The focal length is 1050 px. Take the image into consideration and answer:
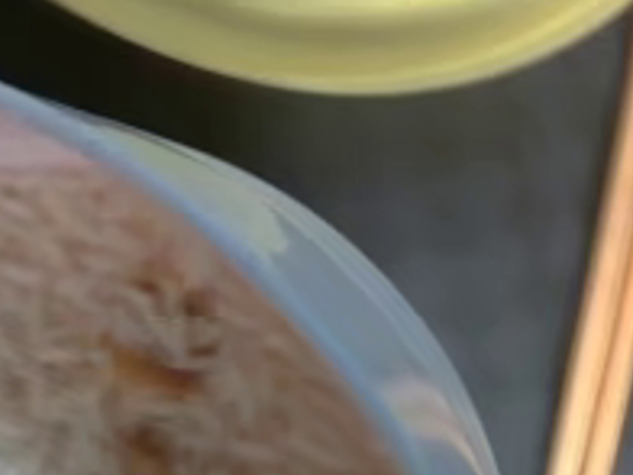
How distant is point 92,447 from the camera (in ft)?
0.427

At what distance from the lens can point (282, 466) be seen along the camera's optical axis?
0.124 m

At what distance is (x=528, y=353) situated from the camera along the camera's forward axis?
8.96 inches

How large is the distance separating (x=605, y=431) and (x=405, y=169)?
0.075m

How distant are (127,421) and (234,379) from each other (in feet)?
0.047

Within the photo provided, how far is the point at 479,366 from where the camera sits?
226mm

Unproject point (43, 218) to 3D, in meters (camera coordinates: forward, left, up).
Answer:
(0.127, 0.030, 0.002)

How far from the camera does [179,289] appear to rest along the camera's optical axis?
125 millimetres

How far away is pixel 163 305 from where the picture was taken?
12.6cm

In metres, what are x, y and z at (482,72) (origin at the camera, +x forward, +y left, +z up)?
(0.204, -0.033, 0.032)

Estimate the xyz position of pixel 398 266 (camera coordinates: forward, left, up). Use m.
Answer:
(0.222, -0.018, -0.006)

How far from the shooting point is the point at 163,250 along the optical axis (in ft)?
0.408

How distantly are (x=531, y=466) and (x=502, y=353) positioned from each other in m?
0.027

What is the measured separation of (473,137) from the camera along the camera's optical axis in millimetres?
224

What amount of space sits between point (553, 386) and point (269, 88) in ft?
0.291

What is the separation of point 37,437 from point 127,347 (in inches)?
0.63

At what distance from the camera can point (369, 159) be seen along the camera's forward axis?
221mm
